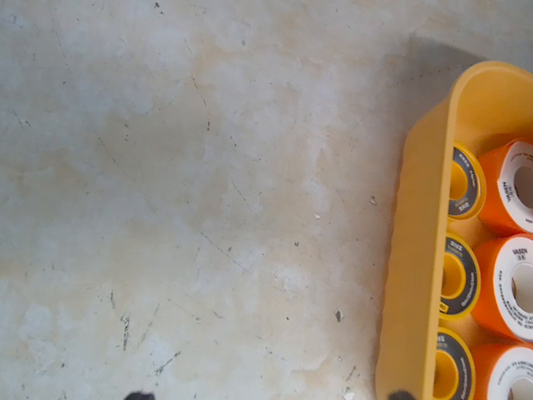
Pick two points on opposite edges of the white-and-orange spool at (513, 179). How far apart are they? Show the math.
Physical span ≈ 6.2 cm
Opposite edges: (512, 141), (515, 233)
Span in the image = √((515 − 512)² + (233 − 141)²) = 92 px
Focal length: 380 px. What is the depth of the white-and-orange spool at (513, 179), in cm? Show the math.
Depth = focal length × physical span ÷ span in the image = 380 × 6.2 ÷ 92 = 25.6 cm
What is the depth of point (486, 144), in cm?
30.0
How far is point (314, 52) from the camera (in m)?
0.286
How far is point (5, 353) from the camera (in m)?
0.190
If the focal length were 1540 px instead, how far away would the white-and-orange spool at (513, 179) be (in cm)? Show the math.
Depth = focal length × physical span ÷ span in the image = 1540 × 6.2 ÷ 92 = 103.8 cm
